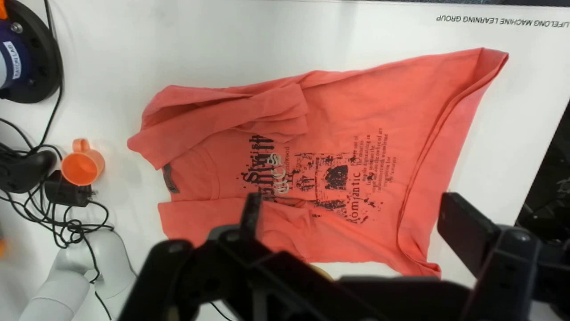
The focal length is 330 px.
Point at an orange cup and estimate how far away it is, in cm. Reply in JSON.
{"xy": [83, 162], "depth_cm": 54.7}
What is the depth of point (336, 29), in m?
0.441
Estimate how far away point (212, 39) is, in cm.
46.3
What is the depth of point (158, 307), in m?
0.083
